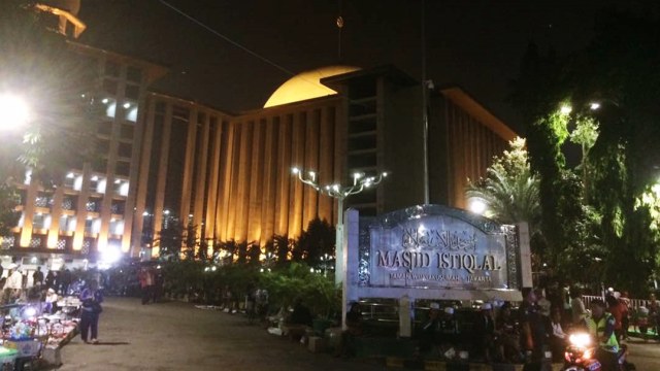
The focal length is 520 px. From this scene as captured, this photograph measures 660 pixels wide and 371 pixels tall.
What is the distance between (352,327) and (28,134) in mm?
7852

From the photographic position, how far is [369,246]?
42.1 feet

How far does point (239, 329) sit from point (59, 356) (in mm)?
7456

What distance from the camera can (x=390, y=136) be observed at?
55688mm

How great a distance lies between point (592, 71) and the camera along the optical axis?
16.5m

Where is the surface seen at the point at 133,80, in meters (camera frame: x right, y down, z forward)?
(-22.43, -11.95, 59.00)

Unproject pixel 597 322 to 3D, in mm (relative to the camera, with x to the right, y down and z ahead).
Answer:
(4350, 2221, 8398)

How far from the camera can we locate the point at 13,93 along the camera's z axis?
8.88 metres

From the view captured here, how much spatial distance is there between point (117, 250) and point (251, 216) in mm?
16140

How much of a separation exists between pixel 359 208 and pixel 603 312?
46.1 meters

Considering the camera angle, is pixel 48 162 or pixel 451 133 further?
pixel 451 133

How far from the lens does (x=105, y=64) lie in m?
57.2

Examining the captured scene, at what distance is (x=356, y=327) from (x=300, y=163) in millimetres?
49785

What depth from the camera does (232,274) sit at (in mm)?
23938

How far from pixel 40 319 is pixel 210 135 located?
5775cm

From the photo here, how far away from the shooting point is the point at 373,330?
12.4m

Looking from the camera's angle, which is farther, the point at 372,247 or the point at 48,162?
the point at 372,247

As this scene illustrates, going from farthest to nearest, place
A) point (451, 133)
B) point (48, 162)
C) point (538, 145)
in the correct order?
1. point (451, 133)
2. point (538, 145)
3. point (48, 162)

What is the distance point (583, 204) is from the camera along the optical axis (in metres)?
25.0

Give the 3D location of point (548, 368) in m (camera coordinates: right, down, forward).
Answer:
(4.05, 3.40, 9.59)

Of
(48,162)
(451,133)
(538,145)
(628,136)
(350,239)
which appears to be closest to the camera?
(48,162)

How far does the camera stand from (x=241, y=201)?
6512 centimetres

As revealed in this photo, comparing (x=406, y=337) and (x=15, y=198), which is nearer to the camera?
(x=406, y=337)
